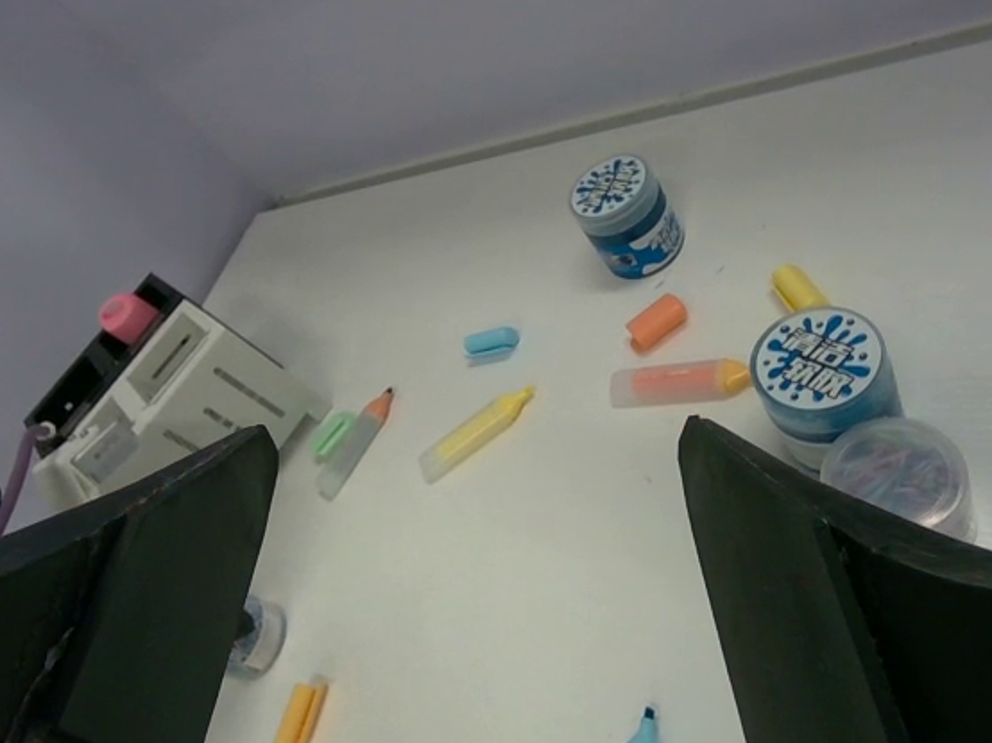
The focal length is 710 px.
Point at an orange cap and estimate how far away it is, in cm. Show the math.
Pixel: (667, 314)
Edge pixels: (630, 342), (682, 302)
Apparent span = √((682 - 630)² + (342 - 302)²) = 66 px
Actual span ≈ 4.3 cm
Depth = focal length × actual span / apparent span = 710 × 4.3 / 66 = 46.3 cm
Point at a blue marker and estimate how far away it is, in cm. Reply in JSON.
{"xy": [647, 738], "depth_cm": 34.7}
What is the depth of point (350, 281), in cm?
75.5
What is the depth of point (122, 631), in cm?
8.9
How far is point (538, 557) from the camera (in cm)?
44.7
